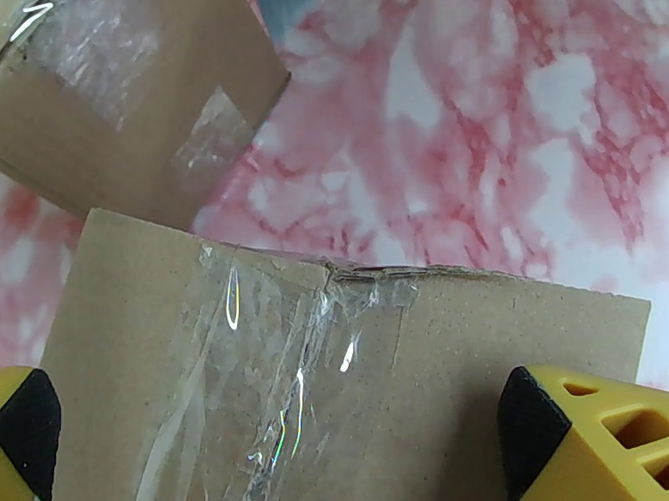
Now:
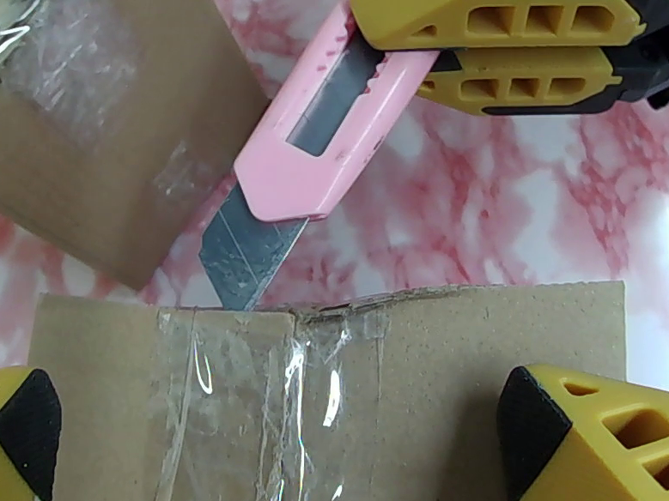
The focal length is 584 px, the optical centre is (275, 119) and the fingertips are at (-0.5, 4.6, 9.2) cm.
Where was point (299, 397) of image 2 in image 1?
[316, 351]
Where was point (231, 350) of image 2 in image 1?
[263, 293]
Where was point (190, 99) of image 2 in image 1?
[211, 72]
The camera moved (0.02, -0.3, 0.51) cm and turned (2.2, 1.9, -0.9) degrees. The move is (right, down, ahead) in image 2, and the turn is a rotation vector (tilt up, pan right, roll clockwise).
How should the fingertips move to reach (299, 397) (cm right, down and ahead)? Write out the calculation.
Same point in image 1: (316, 351)
Lens distortion: too large to triangulate
Estimated depth ≈ 10.8 cm
Right of the camera ≈ 0.5 cm
Down from the camera ≈ 5.6 cm
Offset = (right, down, depth) - fingertips = (0.5, 5.6, 10.8) - (-0.5, 4.6, 9.2) = (1.0, 1.0, 1.6) cm
Between the fingers? maybe
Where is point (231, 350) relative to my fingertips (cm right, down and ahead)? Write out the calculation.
Same point in image 1: (263, 293)
Lens distortion: too large to triangulate
Estimated depth ≈ 11.6 cm
Right of the camera ≈ -0.9 cm
Down from the camera ≈ 4.9 cm
Offset = (right, down, depth) - fingertips = (-0.9, 4.9, 11.6) - (-0.5, 4.6, 9.2) = (-0.4, 0.3, 2.4) cm
Between the fingers? no
